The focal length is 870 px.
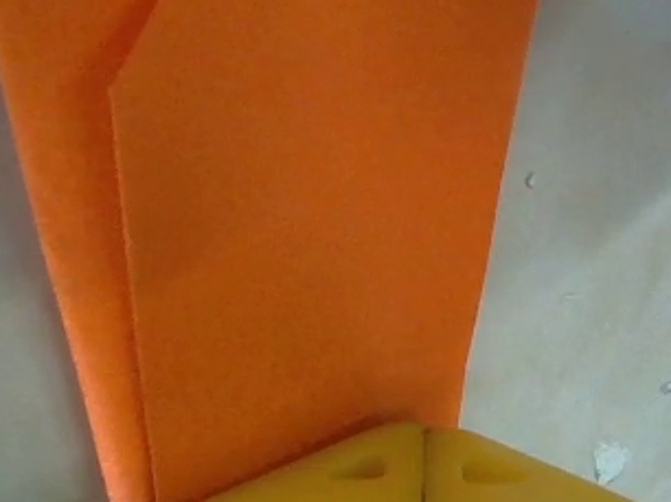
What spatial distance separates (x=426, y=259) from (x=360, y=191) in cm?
1.3

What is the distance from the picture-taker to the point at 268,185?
0.256ft

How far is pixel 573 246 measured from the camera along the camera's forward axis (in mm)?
110

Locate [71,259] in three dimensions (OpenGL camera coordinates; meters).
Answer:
(-0.021, -0.001, -0.071)

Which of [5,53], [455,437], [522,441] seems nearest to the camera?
[5,53]

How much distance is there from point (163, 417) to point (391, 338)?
0.025m

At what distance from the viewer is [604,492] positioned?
0.252 feet

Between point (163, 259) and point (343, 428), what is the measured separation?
0.029 metres

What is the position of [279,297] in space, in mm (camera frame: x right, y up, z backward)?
(-5, -4, -82)

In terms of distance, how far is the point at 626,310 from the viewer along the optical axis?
11.8 cm

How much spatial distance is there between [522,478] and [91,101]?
0.050m

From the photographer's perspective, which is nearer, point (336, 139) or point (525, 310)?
point (336, 139)

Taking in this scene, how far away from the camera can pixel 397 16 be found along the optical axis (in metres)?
0.082

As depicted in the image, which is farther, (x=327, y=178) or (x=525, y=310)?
(x=525, y=310)

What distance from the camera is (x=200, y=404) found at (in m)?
0.080

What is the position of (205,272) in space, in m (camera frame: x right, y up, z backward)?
(-0.011, -0.002, -0.077)

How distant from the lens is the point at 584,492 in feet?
0.252

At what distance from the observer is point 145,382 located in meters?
0.076

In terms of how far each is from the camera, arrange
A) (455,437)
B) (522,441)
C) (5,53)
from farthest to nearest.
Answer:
(522,441)
(455,437)
(5,53)

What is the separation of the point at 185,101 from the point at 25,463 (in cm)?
3.2

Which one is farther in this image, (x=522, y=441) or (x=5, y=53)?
(x=522, y=441)

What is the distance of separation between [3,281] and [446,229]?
0.044 m

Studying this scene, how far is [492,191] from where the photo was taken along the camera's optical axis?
96 millimetres
